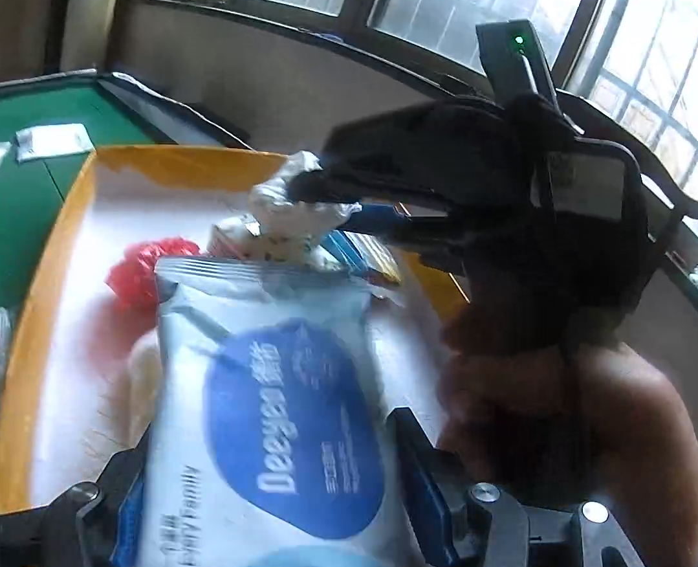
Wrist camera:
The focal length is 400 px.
Prompt: From the camera's point of view, is pixel 453,310 or pixel 256,472 farther away?
Response: Pixel 453,310.

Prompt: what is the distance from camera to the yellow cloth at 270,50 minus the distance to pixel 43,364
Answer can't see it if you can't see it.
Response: can't see it

Prompt: How far does pixel 510,253 lie from the point of view of this shot?
Response: 124 millimeters.

Prompt: Locate the orange-walled box with one point. Answer can't see it if you can't see it.
Response: 55,235

